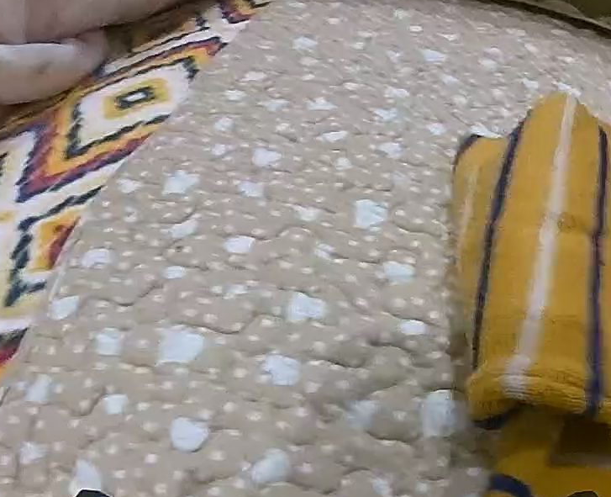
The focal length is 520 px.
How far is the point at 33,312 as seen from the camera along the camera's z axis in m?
0.202

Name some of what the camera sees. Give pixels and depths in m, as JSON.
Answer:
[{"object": "beige dotted quilt", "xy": [260, 329], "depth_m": 0.185}]

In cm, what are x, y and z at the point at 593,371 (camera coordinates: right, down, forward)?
(8.1, 3.2, 12.6)

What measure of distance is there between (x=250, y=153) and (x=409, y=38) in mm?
179

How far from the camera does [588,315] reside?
138 mm

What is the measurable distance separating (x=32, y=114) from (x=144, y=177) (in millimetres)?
163

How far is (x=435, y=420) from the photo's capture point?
15.6cm

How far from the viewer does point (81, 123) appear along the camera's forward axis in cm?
31.6

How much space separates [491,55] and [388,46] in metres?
0.073

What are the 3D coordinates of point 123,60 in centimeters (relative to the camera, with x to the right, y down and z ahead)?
(-15.0, -16.1, 39.4)

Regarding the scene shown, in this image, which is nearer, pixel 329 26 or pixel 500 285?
pixel 500 285

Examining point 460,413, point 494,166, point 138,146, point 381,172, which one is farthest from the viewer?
point 138,146

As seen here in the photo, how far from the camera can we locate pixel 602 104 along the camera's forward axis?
0.987 ft

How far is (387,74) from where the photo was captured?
0.321m

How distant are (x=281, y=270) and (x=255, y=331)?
0.098ft

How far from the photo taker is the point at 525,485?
0.127 m

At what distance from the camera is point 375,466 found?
147mm

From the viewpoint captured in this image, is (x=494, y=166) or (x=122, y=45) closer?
(x=494, y=166)
